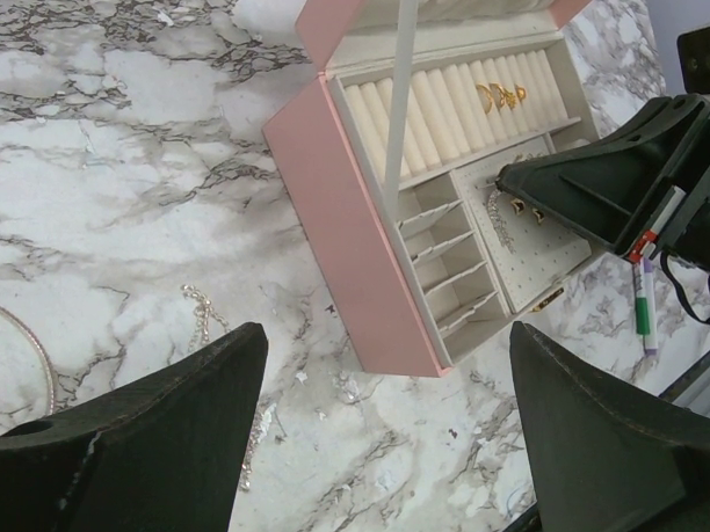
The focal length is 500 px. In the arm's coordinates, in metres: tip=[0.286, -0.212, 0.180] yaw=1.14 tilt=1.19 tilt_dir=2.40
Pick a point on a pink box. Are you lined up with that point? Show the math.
Pink box: pixel (414, 299)
Going straight down, the gripper lands at: (214, 355)
Error right in the picture: about 0.076 m
Error up in the picture: about 0.028 m
Picture right, in the arm's axes = (cos(yaw), sin(yaw)) = (cos(1.14), sin(1.14)) = (0.418, 0.909)
Picture up, in the arm's axes = (-sin(yaw), cos(yaw)) = (-0.909, 0.418)
Move = error right * picture right + error up * picture up = 0.076 * (0.418, 0.909) + 0.028 * (-0.909, 0.418) = (0.006, 0.081) m
Goal = tip + move = (0.286, -0.212) + (0.006, 0.081) = (0.292, -0.131) m
Distance to move = sqrt(0.006^2 + 0.081^2) = 0.081 m
Lined up (within 0.02 m)? 0.081 >= 0.02, so no
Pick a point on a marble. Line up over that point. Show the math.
Marble: pixel (100, 90)
Going straight down, the gripper lands at: (214, 355)
Error right in the picture: about -0.071 m
Error up in the picture: about 0.135 m
Picture right, in the arm's axes = (cos(yaw), sin(yaw)) = (cos(1.14), sin(1.14)) = (0.418, 0.909)
Picture up, in the arm's axes = (-sin(yaw), cos(yaw)) = (-0.909, 0.418)
Move = error right * picture right + error up * picture up = -0.071 * (0.418, 0.909) + 0.135 * (-0.909, 0.418) = (-0.152, -0.008) m
Goal = tip + move = (0.286, -0.212) + (-0.152, -0.008) = (0.134, -0.220) m
Distance to move = sqrt((-0.152)^2 + (-0.008)^2) = 0.152 m
Lined up to begin with (within 0.02 m)? 0.152 >= 0.02, so no
